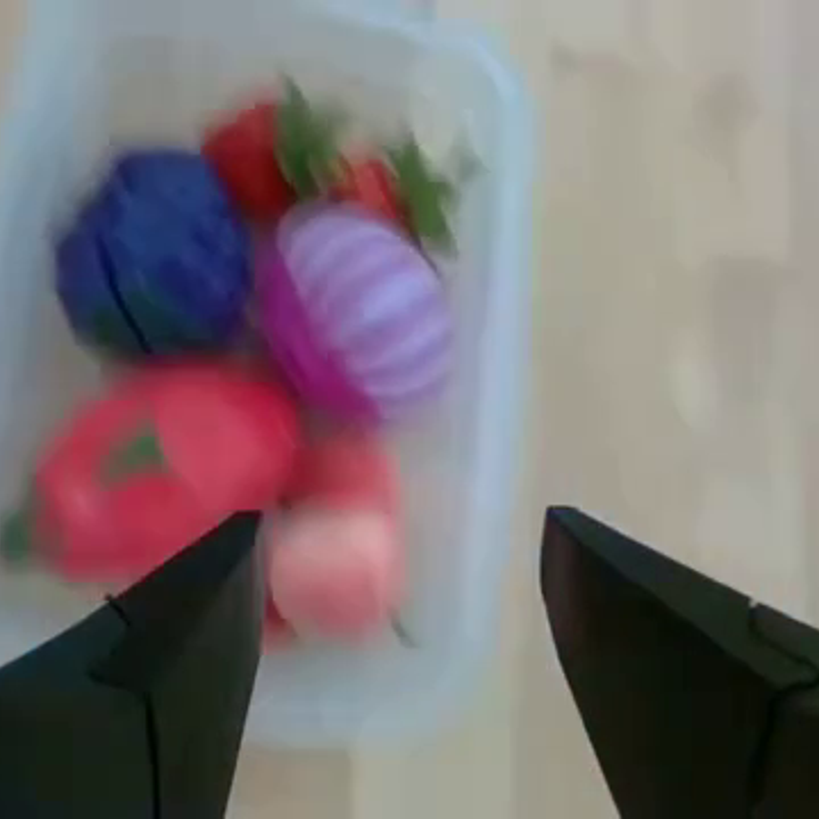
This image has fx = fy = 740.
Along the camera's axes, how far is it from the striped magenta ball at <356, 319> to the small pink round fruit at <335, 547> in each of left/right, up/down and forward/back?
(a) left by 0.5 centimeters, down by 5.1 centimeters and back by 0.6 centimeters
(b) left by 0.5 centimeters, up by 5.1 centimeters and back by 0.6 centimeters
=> a
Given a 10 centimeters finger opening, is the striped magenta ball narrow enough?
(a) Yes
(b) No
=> a
